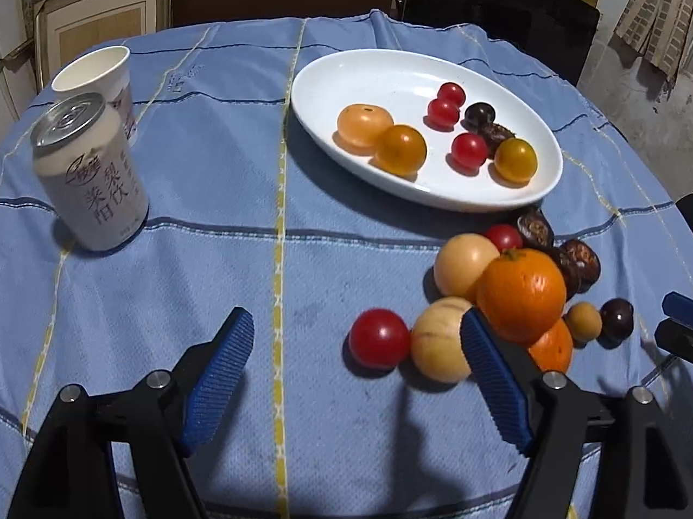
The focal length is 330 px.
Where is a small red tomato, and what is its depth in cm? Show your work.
Location: (380, 344)
Endpoints: (349, 338), (410, 338)
Size in pixels = 410 − 349 = 61 px
Physical size ≈ 2.9 cm
Depth = focal length × physical size / size in pixels = 330 × 2.9 / 61 = 15.7 cm
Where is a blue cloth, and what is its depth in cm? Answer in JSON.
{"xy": [401, 473], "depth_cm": 12.9}
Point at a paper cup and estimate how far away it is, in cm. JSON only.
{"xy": [106, 79], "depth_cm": 17.7}
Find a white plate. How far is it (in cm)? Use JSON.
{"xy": [401, 82], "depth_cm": 35.3}
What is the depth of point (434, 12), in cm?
104.5
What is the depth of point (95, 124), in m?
0.133
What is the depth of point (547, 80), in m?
0.483
